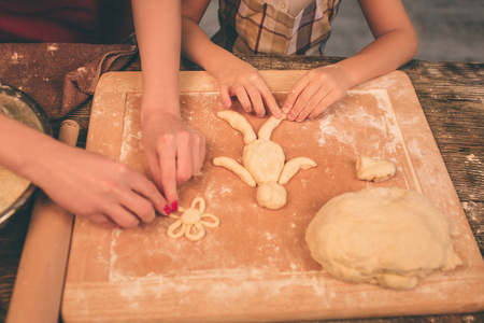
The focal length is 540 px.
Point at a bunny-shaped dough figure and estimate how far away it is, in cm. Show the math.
Location: (262, 160)
Edge pixels: (230, 110), (286, 200)
Size in pixels = √((286 - 230)² + (200 - 110)²) = 106 px
Real size ≈ 15.3 cm
Distance = focal length × real size / size in pixels = 540 × 15.3 / 106 = 77.9 cm
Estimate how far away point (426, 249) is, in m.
0.668
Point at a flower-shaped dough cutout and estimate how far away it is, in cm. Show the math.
Location: (193, 222)
Edge pixels: (167, 234), (212, 214)
Size in pixels = √((212 - 167)² + (234 - 214)²) = 49 px
Real size ≈ 6.6 cm
Distance = focal length × real size / size in pixels = 540 × 6.6 / 49 = 72.7 cm
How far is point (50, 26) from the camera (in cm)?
91.2
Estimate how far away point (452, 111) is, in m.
0.901
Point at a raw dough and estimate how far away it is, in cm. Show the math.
Location: (381, 238)
Edge pixels: (307, 233), (451, 242)
Size in pixels = √((451 - 307)² + (242 - 233)²) = 144 px
Real size ≈ 18.2 cm
Distance = focal length × real size / size in pixels = 540 × 18.2 / 144 = 68.2 cm
